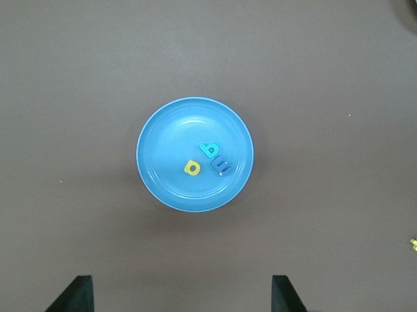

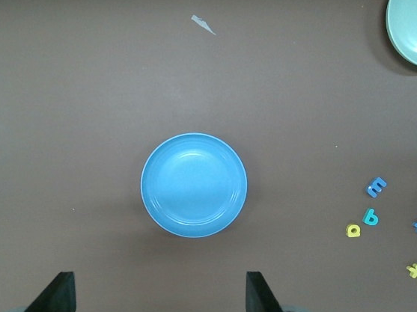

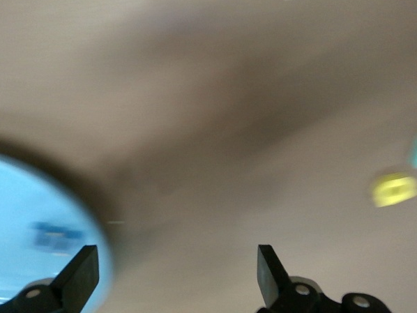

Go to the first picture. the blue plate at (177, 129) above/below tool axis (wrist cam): Up: 3.8 inches
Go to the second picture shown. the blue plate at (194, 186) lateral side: Right
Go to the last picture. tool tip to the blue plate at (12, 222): 5.8 inches
